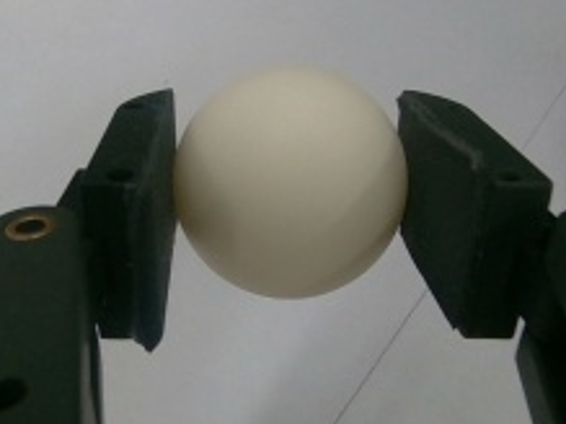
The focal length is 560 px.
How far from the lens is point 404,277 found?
230 mm

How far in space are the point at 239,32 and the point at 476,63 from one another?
12.7cm

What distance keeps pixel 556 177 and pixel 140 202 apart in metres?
0.24

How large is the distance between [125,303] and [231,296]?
135 mm

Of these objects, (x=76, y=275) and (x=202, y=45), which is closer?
(x=76, y=275)

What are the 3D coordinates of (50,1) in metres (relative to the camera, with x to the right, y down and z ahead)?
(-0.128, -0.115, 0.294)

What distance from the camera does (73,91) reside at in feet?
0.86

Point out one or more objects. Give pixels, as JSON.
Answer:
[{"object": "cream-white ball", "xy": [290, 179]}]

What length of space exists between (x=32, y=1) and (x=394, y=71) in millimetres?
199

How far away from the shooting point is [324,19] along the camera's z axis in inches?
12.08

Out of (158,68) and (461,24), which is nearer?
(158,68)

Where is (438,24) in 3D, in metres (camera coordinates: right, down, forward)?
(0.086, -0.105, 0.313)

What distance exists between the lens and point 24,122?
0.25m

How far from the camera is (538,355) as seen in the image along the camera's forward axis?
81mm

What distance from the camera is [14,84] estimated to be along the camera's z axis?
10.33 inches

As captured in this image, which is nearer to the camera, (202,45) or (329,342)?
(329,342)

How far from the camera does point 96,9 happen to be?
0.29 meters

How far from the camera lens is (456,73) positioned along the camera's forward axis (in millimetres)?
294
